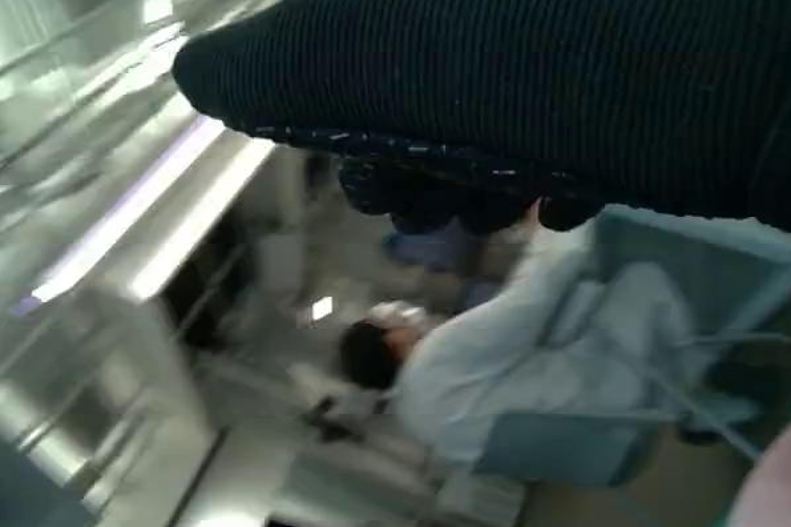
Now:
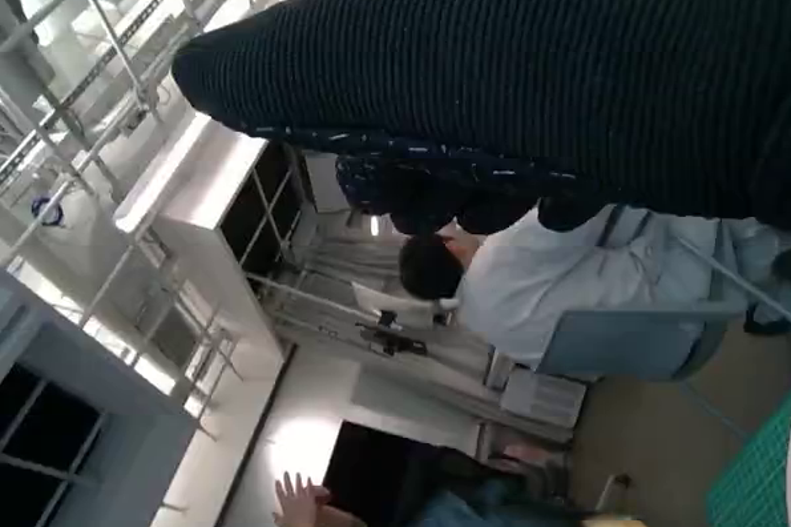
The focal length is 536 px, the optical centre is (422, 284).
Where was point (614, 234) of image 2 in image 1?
[555, 335]
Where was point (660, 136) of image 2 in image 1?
on the gripper
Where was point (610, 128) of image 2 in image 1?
on the gripper
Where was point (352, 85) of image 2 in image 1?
on the gripper
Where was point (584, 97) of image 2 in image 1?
on the gripper
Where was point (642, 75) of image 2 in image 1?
on the gripper
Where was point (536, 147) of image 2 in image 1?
on the gripper
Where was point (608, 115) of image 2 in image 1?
on the gripper
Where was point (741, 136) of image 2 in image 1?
on the gripper
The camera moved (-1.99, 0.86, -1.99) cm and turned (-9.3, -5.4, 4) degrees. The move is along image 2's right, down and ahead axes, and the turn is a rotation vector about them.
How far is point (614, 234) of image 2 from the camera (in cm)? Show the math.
Same point in image 1: (555, 335)
Lens distortion: small
With the camera's turn undone = (555, 335) rotated by (9.3, 5.4, -4) degrees = (610, 237)
Shift in x = 610 - 614 = -4 px, too small to triangulate
Depth by eye ~ 115.5 cm
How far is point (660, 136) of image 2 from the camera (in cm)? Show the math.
Same point in image 1: it moves with the camera, so can't triangulate
Depth by eye ~ 6.6 cm
